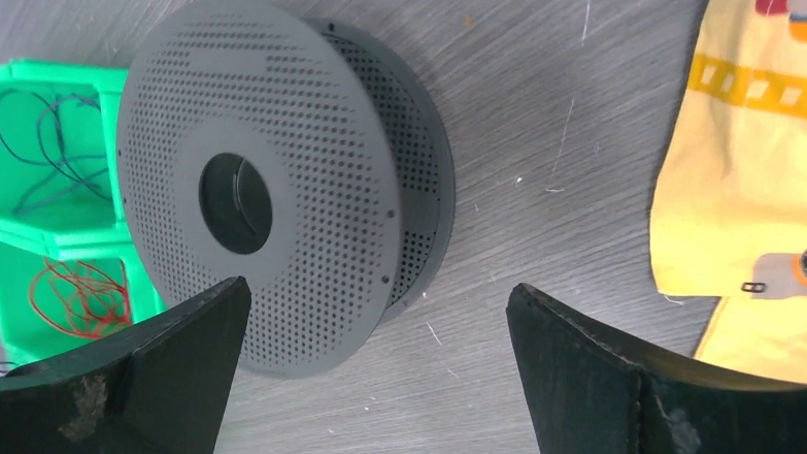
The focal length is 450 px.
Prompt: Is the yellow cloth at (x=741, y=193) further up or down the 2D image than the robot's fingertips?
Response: The yellow cloth at (x=741, y=193) is further up in the 2D image.

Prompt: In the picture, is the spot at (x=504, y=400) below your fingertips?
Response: Yes.

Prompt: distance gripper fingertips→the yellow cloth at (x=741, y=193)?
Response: Measured at the fingertips, my distance to the yellow cloth at (x=741, y=193) is 0.141 m.

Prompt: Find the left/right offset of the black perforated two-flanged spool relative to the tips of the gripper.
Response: The lateral shift required before the jaws line up with the black perforated two-flanged spool is 0.043 m left.

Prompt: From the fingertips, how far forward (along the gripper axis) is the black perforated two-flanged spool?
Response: The gripper's remaining advance to be level with the black perforated two-flanged spool is 0.075 m.

